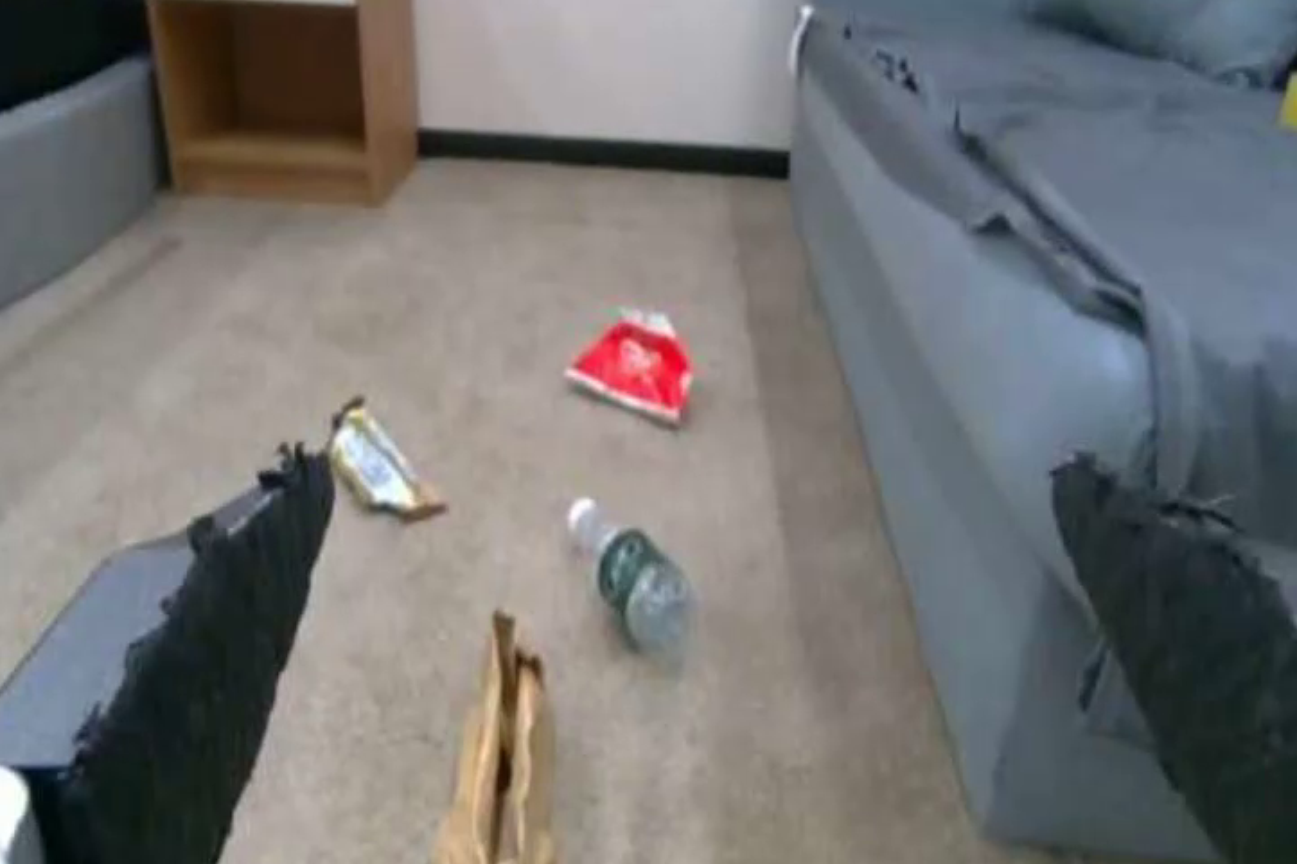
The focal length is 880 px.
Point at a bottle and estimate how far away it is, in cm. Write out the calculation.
Location: (638, 581)
Edge pixels: (582, 498), (681, 643)
Span in pixels = √((681 - 582)² + (643 - 498)²) = 176 px
Real span ≈ 15.2 cm
Distance from the camera = focal length × real span / span in pixels = 880 × 15.2 / 176 = 76.0 cm
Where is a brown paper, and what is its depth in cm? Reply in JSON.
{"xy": [494, 850], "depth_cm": 56.1}
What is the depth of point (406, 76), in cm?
179.3
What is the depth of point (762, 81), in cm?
183.4
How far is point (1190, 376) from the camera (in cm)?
44.1
